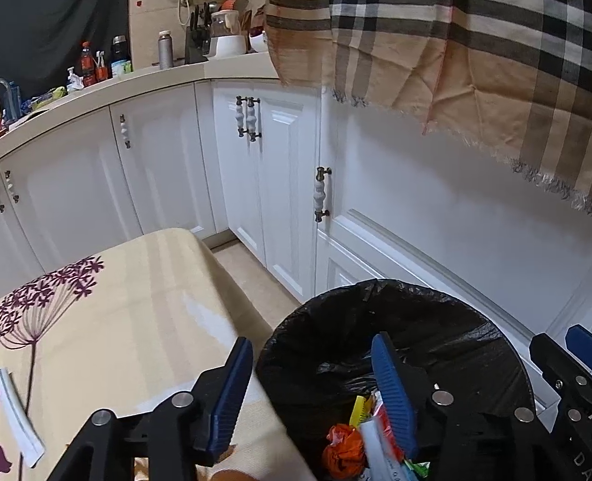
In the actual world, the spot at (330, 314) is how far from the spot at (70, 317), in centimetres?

26.3 centimetres.

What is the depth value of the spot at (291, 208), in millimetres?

709 millimetres.

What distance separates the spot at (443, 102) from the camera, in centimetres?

24.3 centimetres.

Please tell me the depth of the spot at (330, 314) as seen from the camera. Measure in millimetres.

306 millimetres.

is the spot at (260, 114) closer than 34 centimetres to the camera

No.

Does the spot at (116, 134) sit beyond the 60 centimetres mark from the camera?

Yes.

